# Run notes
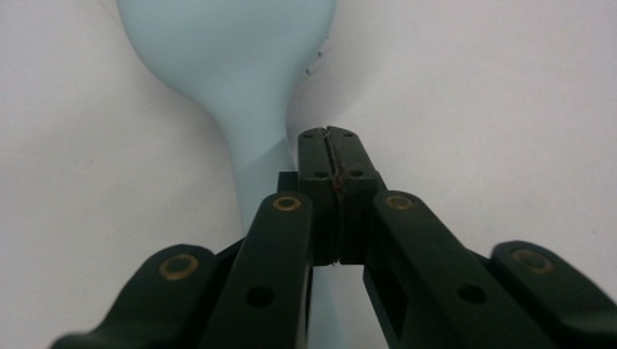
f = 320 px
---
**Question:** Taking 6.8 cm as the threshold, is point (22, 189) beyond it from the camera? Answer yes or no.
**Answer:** yes

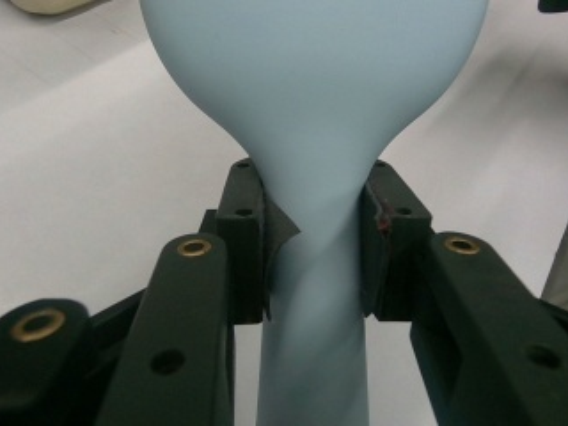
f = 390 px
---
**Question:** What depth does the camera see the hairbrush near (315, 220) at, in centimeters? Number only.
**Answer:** 9.1

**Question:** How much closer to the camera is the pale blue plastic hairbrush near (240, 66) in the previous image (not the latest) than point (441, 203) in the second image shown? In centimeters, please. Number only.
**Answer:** 11.9

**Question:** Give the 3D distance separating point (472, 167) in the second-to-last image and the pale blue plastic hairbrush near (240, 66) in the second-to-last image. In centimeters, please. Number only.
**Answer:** 10.2

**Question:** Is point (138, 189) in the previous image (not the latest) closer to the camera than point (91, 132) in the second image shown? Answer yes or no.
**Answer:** yes

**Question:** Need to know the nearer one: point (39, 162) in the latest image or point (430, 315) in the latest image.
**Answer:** point (430, 315) in the latest image

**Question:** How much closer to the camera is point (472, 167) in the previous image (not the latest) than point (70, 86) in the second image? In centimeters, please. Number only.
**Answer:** 8.7

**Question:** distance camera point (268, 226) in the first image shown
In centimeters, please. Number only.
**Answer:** 6.6

